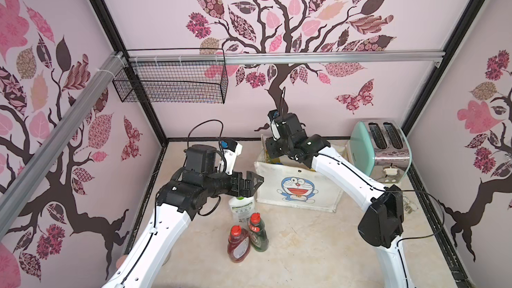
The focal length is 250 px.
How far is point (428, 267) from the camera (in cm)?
85.2
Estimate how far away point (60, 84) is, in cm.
67.0
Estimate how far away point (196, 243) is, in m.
0.903
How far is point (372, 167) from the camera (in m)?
0.950
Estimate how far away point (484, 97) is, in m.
0.800
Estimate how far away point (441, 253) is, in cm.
87.9
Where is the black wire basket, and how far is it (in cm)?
(197, 75), 97.2 cm
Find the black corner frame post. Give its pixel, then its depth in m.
(99, 1), 0.776 m
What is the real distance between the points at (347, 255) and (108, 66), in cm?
103.5
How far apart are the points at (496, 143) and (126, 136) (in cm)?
127.3
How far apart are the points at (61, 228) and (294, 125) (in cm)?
68.5
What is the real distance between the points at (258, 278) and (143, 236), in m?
0.494
